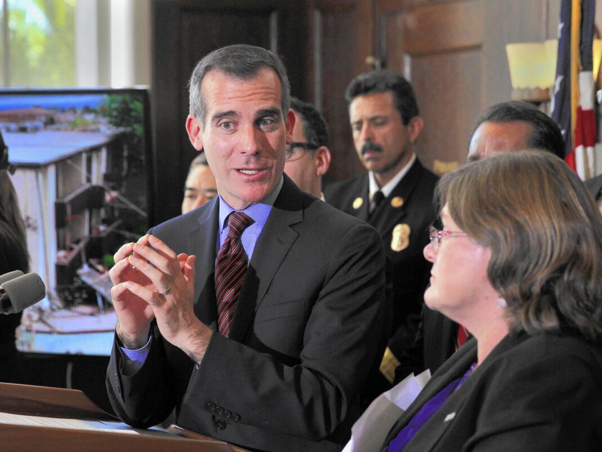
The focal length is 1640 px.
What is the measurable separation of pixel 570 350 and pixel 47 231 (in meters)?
4.69

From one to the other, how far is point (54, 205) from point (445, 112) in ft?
11.1

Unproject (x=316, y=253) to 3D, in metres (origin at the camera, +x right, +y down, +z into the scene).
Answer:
(0.04, 0.06, 3.72)

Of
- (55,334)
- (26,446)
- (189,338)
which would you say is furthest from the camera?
(55,334)

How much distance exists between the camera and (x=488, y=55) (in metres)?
9.17

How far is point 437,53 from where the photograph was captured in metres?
9.98

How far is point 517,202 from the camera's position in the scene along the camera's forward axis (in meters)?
2.90

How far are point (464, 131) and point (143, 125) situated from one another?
2.81 meters

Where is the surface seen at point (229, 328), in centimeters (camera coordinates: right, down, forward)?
(-16, 23, 364)

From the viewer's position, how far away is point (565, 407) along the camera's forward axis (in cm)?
263

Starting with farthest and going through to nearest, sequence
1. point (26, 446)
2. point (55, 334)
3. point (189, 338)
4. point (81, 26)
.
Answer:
point (81, 26), point (55, 334), point (189, 338), point (26, 446)

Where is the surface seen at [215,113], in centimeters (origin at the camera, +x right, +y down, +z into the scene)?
(-20, -26, 385)

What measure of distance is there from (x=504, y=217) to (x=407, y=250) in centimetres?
394

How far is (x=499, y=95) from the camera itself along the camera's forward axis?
8.93m

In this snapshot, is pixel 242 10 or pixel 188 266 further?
pixel 242 10

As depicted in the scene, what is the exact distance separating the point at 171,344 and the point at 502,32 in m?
5.50

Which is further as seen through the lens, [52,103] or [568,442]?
[52,103]

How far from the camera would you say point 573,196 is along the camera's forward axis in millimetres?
2905

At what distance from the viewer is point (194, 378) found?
11.3ft

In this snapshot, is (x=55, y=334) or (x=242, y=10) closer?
(x=55, y=334)

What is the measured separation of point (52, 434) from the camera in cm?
248

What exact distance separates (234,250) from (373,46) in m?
7.06

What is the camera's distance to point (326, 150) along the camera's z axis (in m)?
6.52
